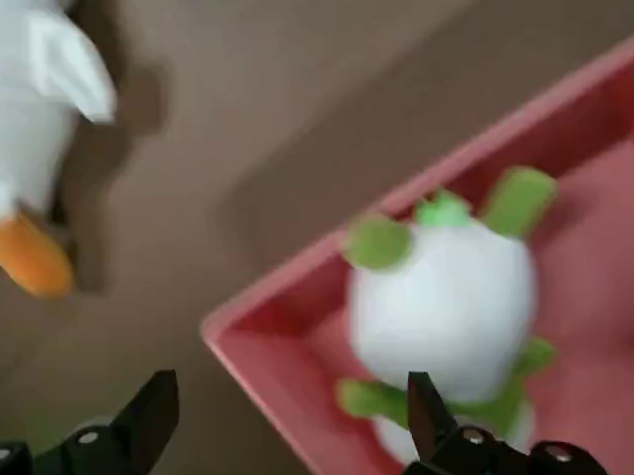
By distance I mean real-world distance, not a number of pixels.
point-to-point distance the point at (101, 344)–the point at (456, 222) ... 36.2 centimeters
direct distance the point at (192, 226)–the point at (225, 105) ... 10.7 centimeters
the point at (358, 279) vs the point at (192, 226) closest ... the point at (358, 279)
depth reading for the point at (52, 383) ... 40.8 centimeters
